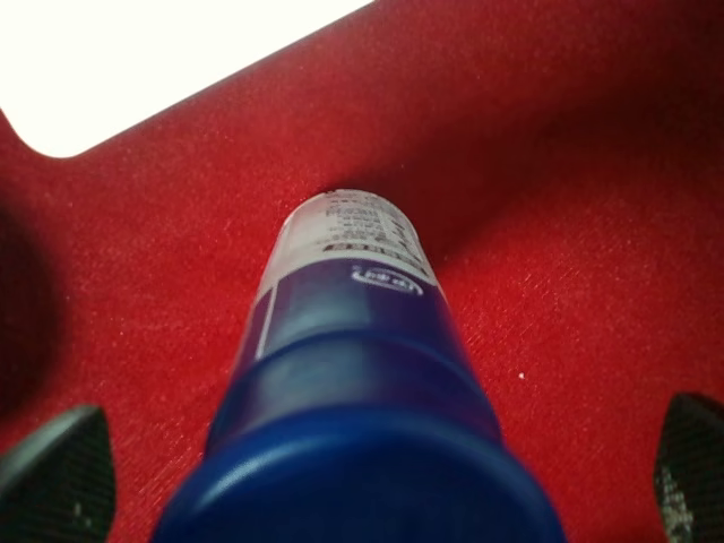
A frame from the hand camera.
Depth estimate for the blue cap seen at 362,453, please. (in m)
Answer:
It's 0.071 m away.
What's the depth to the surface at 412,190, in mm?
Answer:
I'd estimate 237 mm.
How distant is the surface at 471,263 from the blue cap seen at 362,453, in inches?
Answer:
It's about 7.1 in.
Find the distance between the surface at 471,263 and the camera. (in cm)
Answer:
Depth: 24.5 cm.
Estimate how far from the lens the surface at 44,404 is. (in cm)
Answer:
Roughly 25.3 cm from the viewpoint.
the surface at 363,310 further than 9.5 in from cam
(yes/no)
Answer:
no
